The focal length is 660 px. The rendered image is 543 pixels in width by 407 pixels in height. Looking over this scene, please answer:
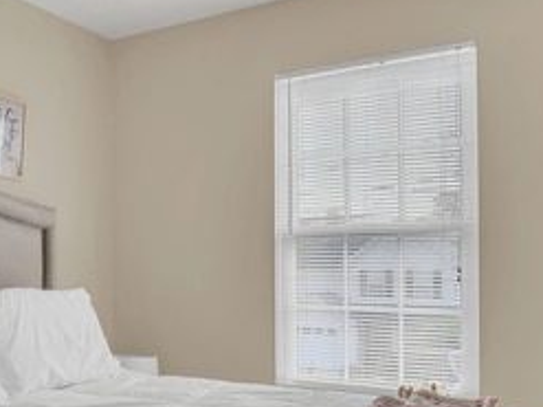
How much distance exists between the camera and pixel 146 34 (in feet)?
13.1

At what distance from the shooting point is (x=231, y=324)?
3.61 m

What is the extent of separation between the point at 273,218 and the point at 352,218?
0.42 meters

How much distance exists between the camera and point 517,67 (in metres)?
3.18

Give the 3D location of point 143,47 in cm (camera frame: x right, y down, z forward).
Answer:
(-79, -94, 399)

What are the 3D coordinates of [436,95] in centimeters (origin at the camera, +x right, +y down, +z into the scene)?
(73, -49, 332)

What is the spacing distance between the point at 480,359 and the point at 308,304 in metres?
0.84

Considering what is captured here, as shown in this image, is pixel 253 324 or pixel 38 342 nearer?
pixel 38 342

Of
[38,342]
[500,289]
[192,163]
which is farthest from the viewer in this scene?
[192,163]

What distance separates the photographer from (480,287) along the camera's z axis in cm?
315

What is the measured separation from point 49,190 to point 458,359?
224cm

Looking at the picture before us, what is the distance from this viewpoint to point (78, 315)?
112 inches

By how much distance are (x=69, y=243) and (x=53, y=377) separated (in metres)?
1.21

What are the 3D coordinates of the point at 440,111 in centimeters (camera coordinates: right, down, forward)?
(75, -41, 331)

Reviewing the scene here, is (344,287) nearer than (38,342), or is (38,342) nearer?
(38,342)

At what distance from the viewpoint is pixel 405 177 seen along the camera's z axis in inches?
131

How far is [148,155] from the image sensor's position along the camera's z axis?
3.91 m

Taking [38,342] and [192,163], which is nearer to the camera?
[38,342]

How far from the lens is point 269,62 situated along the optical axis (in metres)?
3.66

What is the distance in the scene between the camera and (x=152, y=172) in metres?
3.88

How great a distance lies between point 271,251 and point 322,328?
0.48m

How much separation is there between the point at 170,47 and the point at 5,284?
5.74 ft

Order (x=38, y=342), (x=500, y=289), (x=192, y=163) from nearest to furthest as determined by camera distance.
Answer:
(x=38, y=342)
(x=500, y=289)
(x=192, y=163)
